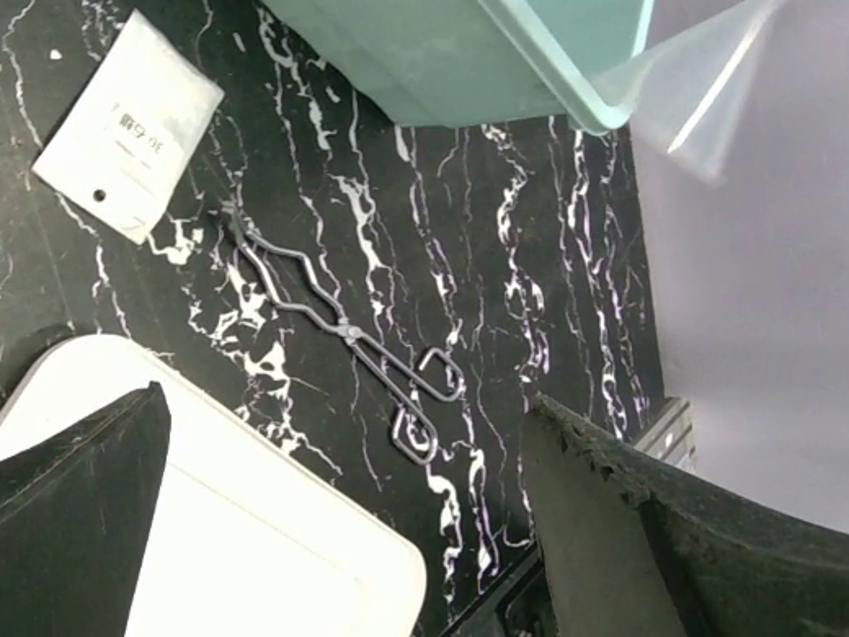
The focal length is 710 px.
fingertip plane to the teal bin seen at <471, 15> (m): 0.22
the teal bin seen at <471, 15> left/right of gripper: right
